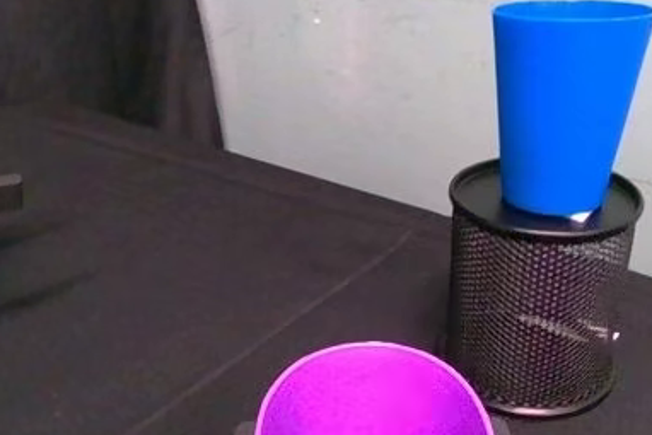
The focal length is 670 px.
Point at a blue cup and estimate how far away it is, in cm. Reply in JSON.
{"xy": [570, 55], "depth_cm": 25.0}
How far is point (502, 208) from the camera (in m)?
0.295
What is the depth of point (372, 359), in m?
0.163
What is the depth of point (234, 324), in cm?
39.0
